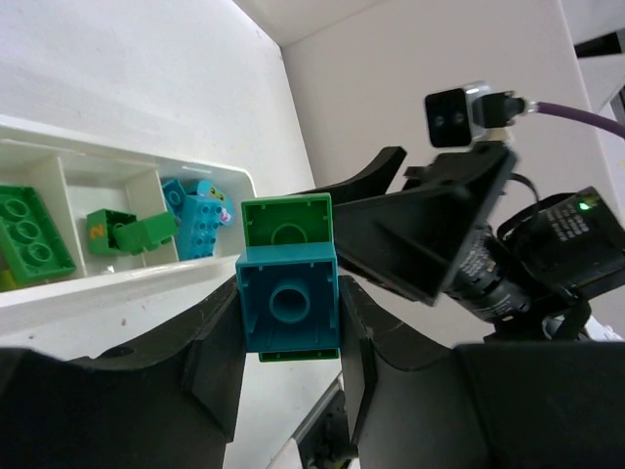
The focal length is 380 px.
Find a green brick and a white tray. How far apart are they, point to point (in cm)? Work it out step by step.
Green brick: at (296, 219), depth ≈ 13.8 cm
White tray: at (81, 175), depth ≈ 28.5 cm
Offset in the image plane ≈ 17.4 cm
Depth offset = 28.5 - 13.8 = 14.7 cm
Straight-line distance = √(offset in the image plane² + depth offset²) = √(17.4² + 14.7²) = 22.8 cm
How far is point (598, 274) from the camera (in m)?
0.252
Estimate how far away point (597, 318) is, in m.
0.710
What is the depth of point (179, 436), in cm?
6.7
